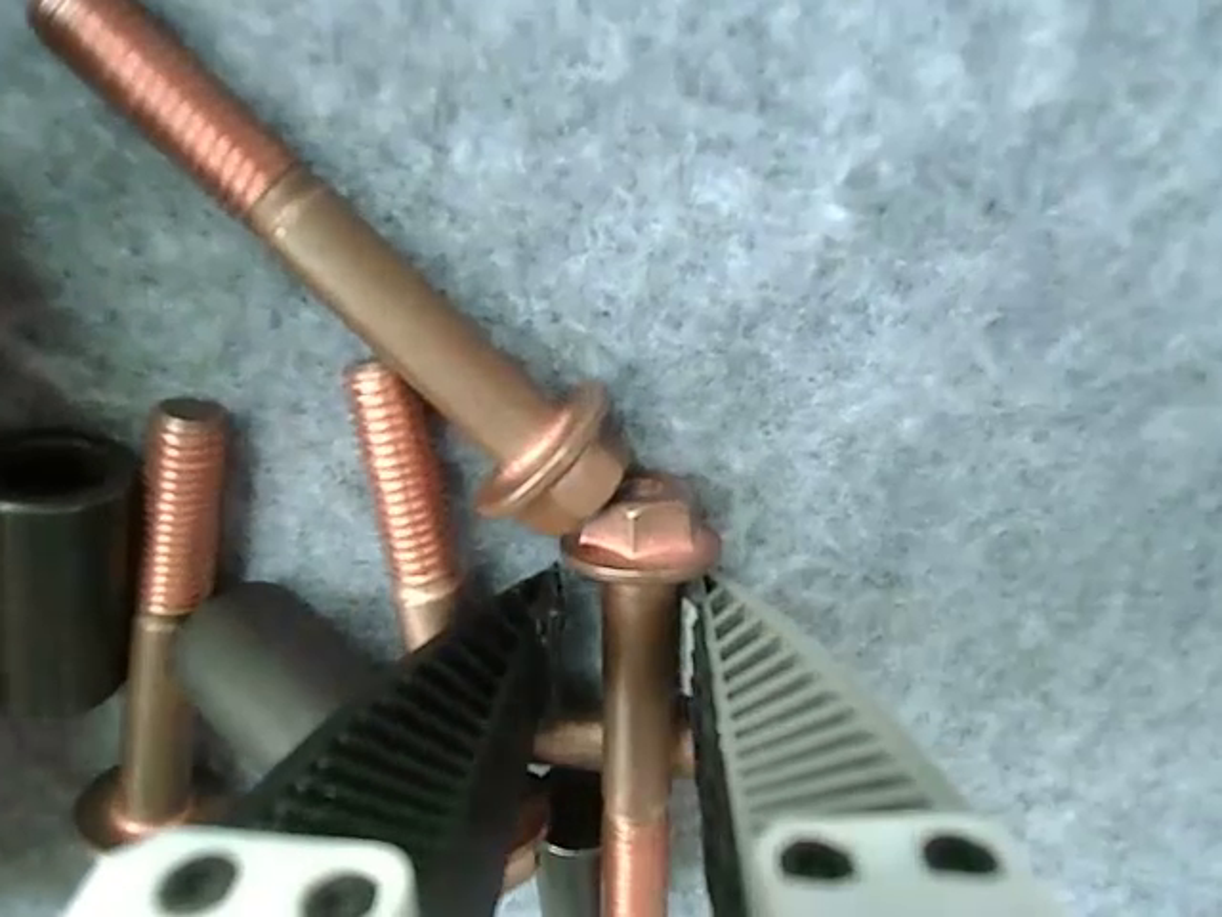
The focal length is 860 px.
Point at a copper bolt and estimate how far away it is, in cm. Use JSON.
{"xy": [640, 671], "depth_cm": 11.1}
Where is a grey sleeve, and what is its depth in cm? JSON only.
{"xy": [268, 671], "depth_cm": 10.8}
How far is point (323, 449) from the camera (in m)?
0.112
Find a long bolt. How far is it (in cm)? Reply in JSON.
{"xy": [365, 268], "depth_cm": 9.3}
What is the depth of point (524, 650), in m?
0.109
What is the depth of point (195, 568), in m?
0.111
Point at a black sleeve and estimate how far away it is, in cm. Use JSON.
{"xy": [56, 566], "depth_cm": 10.1}
